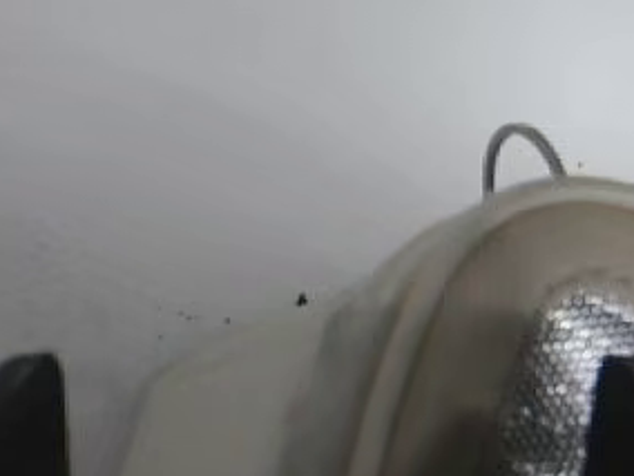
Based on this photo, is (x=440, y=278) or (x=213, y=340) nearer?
(x=440, y=278)

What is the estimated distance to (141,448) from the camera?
25.3 cm

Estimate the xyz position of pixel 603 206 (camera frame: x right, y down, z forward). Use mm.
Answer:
(37, -4, 143)

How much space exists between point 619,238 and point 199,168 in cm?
15.1

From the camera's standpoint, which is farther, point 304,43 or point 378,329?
point 304,43

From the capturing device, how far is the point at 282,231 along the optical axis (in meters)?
0.280

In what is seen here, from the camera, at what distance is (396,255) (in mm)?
288

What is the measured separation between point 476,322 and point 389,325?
11 mm

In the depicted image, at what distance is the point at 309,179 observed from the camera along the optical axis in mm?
285

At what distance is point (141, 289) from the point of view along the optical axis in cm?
26.7

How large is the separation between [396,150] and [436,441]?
0.170 meters

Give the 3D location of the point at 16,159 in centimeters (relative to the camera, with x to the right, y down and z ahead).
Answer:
(-7.2, -1.9, 26.3)

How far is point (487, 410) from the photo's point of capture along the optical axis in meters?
0.133

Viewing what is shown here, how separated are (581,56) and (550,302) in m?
0.195

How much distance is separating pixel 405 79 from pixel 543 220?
0.537 ft

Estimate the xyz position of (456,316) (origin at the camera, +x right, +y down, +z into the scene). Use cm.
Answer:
(1.7, 0.9, 13.4)

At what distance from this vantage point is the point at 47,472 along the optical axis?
113mm

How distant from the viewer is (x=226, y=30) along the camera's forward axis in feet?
0.934

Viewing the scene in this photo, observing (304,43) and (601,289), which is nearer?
(601,289)

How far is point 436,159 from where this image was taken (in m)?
0.298

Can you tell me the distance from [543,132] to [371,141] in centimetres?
5.2
